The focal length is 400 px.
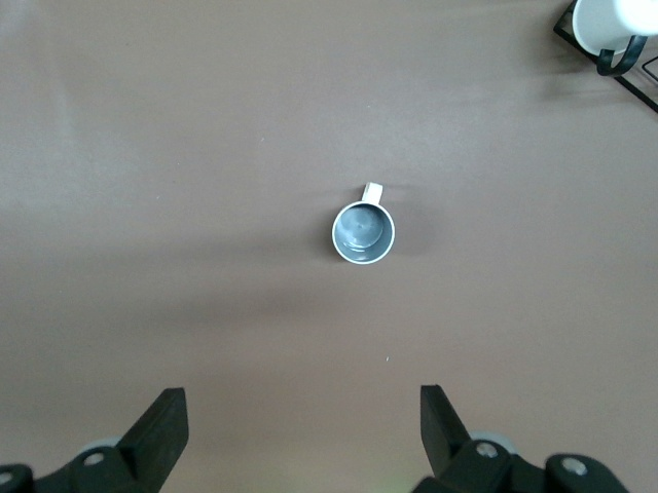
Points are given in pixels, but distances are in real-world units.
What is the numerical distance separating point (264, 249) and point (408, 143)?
0.893ft

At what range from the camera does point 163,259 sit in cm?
63.0

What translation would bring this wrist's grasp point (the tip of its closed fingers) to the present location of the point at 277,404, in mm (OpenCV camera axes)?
(-81, 204, 505)

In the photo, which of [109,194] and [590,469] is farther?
[109,194]

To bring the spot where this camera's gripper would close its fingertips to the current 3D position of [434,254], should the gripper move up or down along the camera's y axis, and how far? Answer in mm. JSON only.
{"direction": "up", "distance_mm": 50}

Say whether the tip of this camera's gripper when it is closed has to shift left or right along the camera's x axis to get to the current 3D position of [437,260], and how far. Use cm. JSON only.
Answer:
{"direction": "right", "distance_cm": 17.6}

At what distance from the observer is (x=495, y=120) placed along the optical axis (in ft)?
1.914

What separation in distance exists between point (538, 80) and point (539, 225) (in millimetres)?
213

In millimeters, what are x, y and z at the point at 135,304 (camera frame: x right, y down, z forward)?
(-320, 92, 644)

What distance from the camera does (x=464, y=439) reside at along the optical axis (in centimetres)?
11.4

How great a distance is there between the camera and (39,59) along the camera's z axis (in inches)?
22.90

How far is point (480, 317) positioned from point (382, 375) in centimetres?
18.4

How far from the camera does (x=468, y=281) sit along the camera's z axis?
62.6 centimetres

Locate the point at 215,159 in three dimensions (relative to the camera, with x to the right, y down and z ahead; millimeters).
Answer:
(-176, -134, 602)

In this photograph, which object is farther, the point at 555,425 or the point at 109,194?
the point at 555,425

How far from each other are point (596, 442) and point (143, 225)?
2.728ft

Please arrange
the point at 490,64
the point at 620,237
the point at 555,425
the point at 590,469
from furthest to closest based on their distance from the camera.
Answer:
the point at 555,425, the point at 620,237, the point at 490,64, the point at 590,469

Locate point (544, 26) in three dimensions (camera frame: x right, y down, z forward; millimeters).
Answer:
(302, -316, 560)

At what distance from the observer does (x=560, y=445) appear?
26.45 inches

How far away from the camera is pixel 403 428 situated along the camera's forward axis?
0.672 m

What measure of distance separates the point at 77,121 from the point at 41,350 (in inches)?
15.09

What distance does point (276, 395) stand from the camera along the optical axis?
666 millimetres

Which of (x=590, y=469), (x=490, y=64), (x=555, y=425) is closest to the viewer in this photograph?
(x=590, y=469)

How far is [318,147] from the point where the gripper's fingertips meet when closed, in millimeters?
481

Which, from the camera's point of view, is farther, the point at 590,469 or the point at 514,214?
the point at 514,214

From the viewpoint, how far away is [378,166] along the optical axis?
59.9 cm

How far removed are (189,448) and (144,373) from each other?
155 mm
